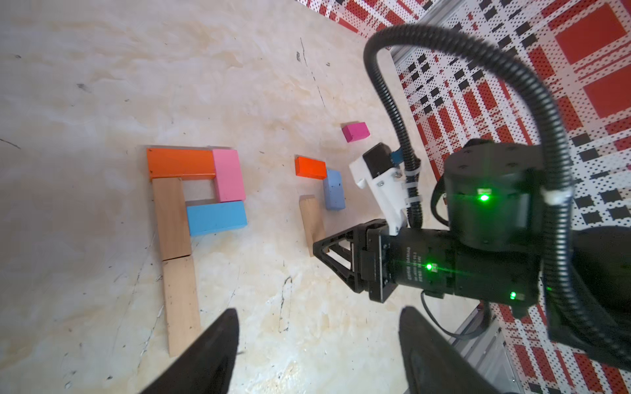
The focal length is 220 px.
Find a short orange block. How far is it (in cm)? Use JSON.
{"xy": [310, 168], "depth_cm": 33.5}
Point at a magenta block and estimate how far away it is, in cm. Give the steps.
Location: (228, 178)
Endpoints: (226, 149), (231, 201)
Span in pixels = sqrt((231 - 226)^2 + (201 - 149)^2) = 52 px
Actual span ≈ 6.0 cm
Depth = focal length * actual span / span in pixels = 220 * 6.0 / 52 = 25.4 cm
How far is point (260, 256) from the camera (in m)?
0.265
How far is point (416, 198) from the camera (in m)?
0.227
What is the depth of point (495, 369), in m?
0.480
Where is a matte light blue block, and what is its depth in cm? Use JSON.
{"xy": [222, 216], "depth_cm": 24.0}
